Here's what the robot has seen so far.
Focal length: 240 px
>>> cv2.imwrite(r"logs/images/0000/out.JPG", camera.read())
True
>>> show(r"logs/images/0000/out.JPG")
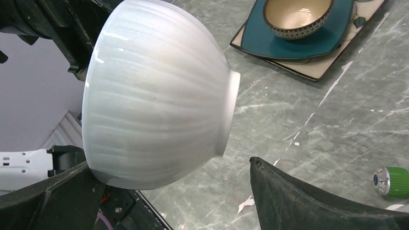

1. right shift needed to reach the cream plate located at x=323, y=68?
yep
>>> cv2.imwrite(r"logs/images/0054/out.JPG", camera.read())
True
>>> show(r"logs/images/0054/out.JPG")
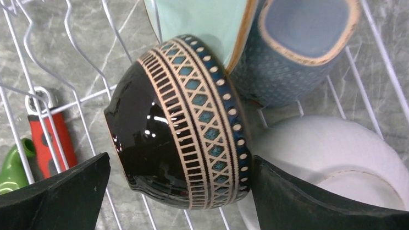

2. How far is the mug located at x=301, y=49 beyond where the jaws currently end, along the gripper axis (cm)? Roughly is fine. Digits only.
2
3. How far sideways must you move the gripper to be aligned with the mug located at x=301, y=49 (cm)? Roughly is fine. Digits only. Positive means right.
6
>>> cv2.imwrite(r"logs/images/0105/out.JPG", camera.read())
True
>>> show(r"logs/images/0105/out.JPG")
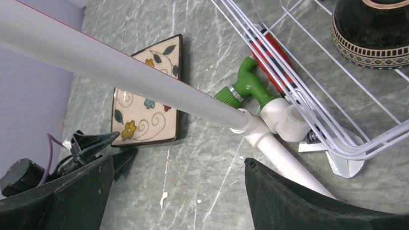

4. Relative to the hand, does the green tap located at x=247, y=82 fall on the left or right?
right
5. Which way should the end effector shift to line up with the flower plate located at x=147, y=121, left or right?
left
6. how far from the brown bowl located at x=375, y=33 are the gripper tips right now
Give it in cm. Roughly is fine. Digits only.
22
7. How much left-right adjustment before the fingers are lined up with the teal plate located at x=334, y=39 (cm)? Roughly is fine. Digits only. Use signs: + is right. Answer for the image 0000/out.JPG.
26
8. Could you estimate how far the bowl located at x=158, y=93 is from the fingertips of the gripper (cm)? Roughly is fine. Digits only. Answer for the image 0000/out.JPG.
6
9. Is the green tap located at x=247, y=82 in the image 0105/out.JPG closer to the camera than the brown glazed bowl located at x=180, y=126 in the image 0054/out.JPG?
nope
